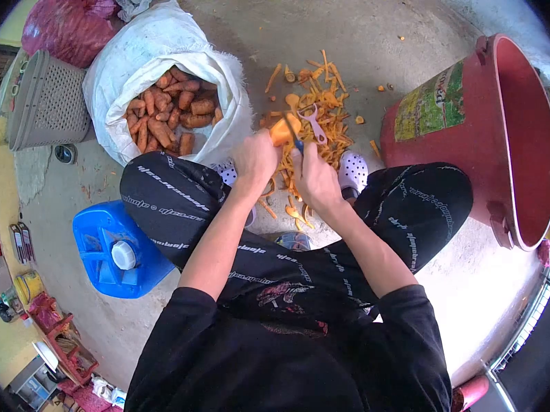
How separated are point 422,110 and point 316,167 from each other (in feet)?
1.036

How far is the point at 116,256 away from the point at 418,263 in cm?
63.8

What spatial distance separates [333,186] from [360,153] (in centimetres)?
40.4

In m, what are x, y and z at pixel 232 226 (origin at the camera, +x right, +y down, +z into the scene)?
(-0.065, 0.031, 0.317)

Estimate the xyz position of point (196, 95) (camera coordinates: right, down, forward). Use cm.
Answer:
(-26.9, -37.8, 61.6)

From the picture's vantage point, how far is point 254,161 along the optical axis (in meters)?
0.345

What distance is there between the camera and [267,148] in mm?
352

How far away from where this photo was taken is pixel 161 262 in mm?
484

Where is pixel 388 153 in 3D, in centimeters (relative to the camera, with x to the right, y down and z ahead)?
(35.5, -16.3, 57.9)

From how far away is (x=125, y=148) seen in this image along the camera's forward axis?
0.528 metres

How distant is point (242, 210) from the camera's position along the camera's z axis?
0.328m

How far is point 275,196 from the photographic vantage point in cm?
70.6

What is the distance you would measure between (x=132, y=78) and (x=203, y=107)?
0.828 feet

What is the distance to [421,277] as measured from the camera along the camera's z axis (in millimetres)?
739

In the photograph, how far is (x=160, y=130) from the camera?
60.3cm

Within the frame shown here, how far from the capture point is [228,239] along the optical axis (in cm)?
31.1
